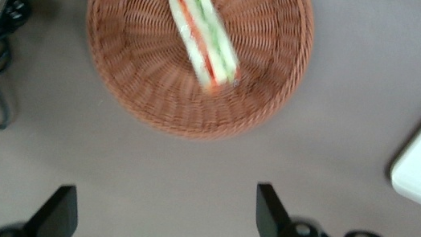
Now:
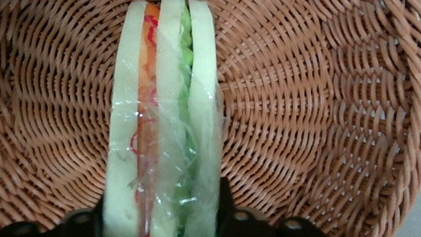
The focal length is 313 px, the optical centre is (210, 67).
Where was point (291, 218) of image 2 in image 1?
on the gripper
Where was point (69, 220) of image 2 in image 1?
on the gripper
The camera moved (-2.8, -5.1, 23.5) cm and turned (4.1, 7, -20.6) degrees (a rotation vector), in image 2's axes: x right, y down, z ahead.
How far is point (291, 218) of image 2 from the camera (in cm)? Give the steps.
In image 1: it moves with the camera, so can't triangulate
Depth by eye ≈ 11.0 cm
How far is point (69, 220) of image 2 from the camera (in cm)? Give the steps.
In image 1: it moves with the camera, so can't triangulate
Depth by eye ≈ 10.9 cm
